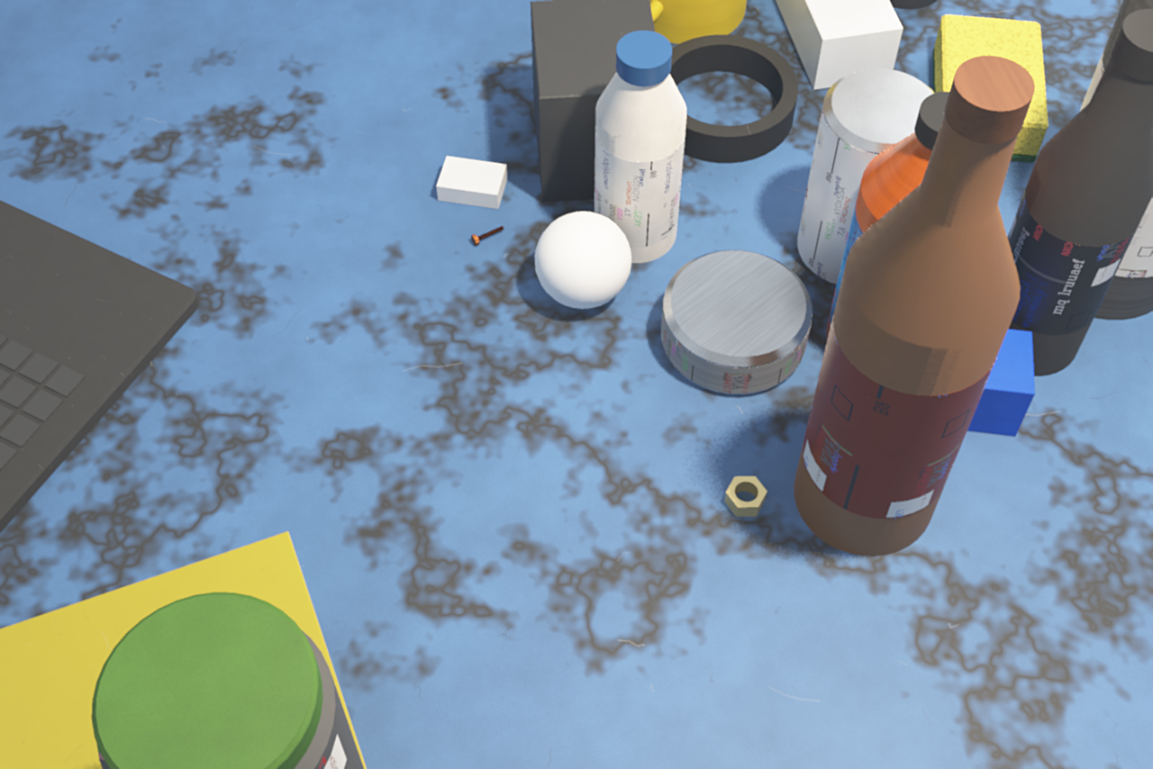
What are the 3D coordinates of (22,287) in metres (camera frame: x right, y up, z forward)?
(-0.329, 0.058, 0.850)

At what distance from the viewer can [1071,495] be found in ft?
2.560

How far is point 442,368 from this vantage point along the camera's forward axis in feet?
2.723

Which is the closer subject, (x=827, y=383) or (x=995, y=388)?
(x=827, y=383)

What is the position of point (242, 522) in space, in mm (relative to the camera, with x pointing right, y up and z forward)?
(-180, -75, 771)

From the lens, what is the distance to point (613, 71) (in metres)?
0.842

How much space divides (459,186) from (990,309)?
15.45 inches

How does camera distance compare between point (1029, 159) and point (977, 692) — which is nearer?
point (977, 692)

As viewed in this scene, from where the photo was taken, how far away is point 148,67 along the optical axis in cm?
97.6

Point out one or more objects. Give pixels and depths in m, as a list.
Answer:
- can (735, 321): 0.805 m

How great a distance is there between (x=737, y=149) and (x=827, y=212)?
0.115 m

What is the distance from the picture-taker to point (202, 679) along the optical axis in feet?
1.599

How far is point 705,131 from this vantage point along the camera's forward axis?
2.975 feet

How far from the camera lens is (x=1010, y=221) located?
0.895 meters

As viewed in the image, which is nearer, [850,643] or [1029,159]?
[850,643]

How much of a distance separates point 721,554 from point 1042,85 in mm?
391

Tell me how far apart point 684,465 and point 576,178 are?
20.6cm

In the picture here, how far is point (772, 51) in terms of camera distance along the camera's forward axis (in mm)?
949
